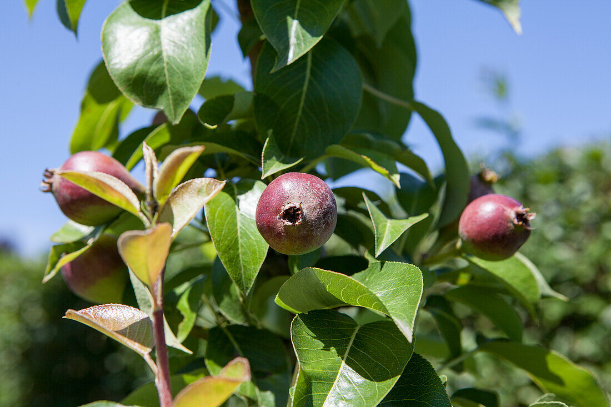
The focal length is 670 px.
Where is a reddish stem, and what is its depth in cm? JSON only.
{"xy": [161, 346], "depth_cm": 26.7}
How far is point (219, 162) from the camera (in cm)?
39.5
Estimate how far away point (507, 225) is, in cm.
35.4
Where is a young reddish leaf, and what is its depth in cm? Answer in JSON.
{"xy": [107, 190], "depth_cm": 28.1}
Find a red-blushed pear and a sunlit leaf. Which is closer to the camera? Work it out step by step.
Red-blushed pear: at (83, 197), depth ~ 35.1 cm
Sunlit leaf: at (188, 201), depth ~ 27.9 cm
Compare the depths: 27.9 < 35.1
Answer: sunlit leaf
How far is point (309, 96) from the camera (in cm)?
37.2
